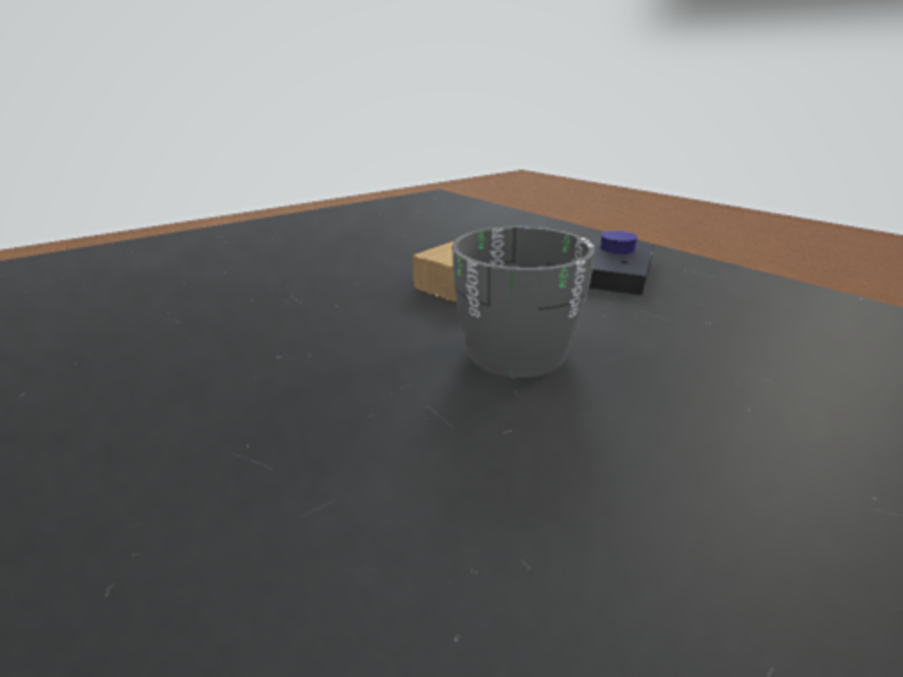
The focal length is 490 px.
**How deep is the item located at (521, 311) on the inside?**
Approx. 7 cm

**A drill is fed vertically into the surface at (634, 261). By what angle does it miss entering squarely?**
Approx. 1 deg

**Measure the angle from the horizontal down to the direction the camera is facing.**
Approx. 28 deg

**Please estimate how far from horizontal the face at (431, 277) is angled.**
Approx. 90 deg

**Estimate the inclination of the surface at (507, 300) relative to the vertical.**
Approx. 4 deg

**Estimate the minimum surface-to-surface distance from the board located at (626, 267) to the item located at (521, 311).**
Approx. 9 cm

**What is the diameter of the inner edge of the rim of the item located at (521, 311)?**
Approx. 8 cm

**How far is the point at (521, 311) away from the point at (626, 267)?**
Approx. 19 cm

